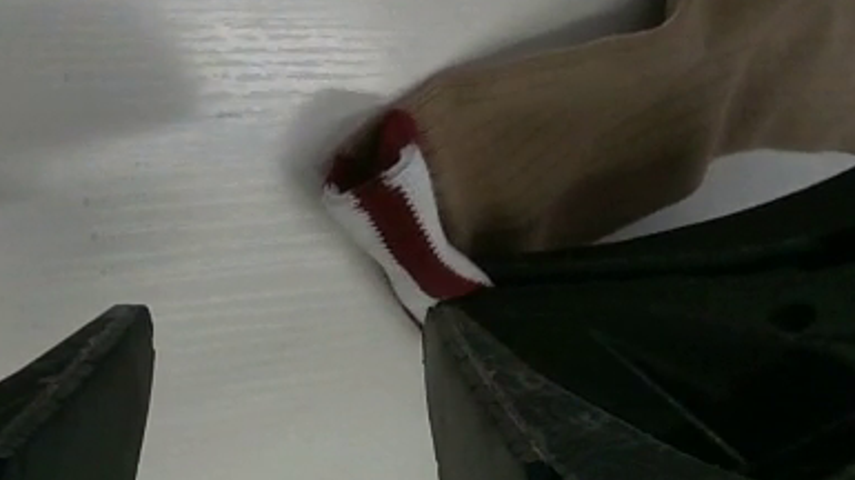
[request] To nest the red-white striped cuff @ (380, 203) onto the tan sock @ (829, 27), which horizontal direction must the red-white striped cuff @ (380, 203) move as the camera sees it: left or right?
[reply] Right.
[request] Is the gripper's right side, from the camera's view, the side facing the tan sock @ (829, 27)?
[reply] Yes.
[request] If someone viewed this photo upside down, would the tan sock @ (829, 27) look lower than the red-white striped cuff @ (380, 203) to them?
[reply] Yes.
